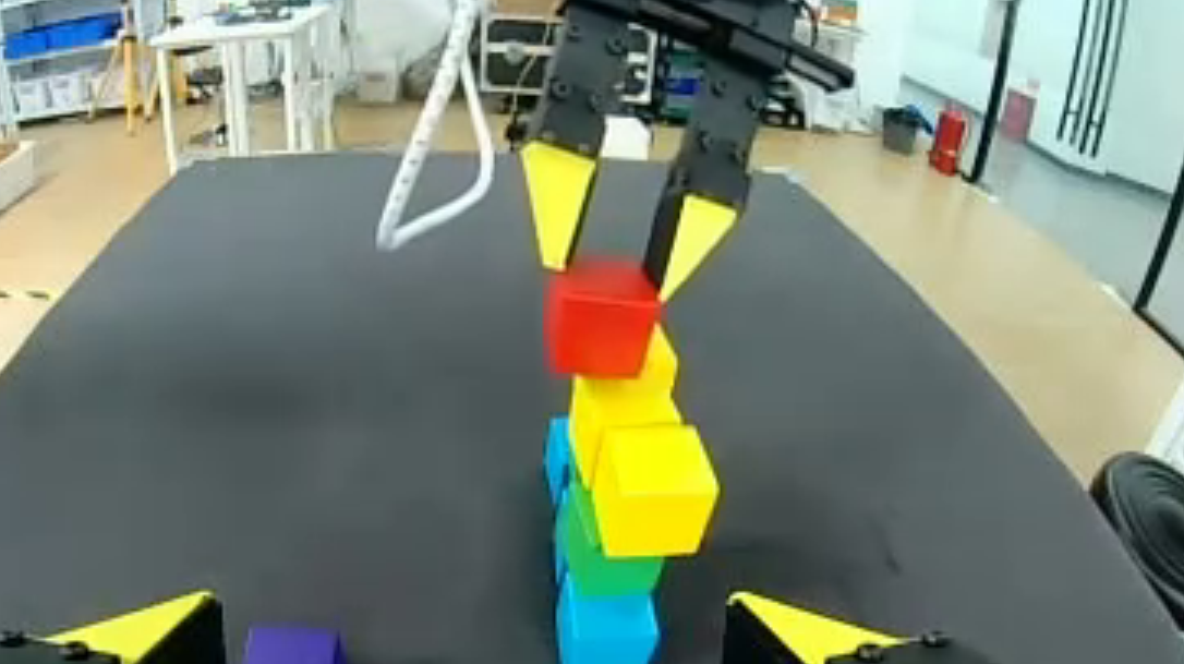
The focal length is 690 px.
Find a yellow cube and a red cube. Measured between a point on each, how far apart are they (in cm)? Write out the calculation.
Yellow cube: pixel (655, 482), depth ≈ 19.4 cm
Red cube: pixel (603, 302), depth ≈ 21.0 cm
Gap in the image plane ≈ 5.5 cm
Depth gap = 21.0 - 19.4 = 1.6 cm
Total distance = √(gap in the image plane² + depth gap²) = √(5.5² + 1.6²) = 5.7 cm
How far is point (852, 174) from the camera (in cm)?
335.7
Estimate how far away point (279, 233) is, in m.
0.529
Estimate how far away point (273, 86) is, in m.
3.685
